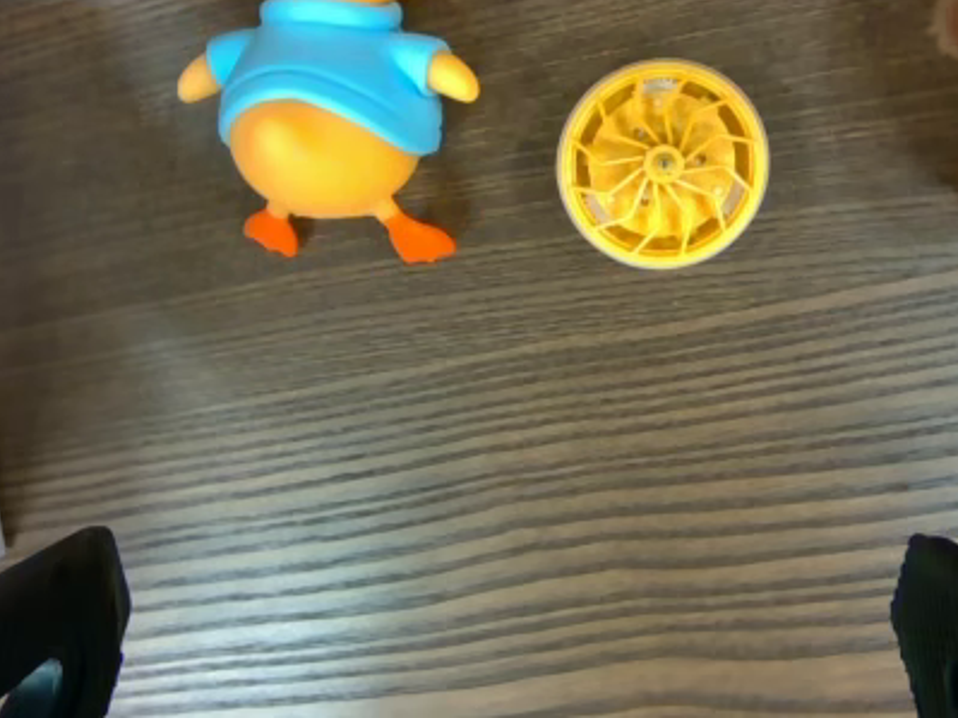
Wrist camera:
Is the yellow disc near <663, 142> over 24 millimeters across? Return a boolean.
True
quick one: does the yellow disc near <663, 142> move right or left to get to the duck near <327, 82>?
Left.
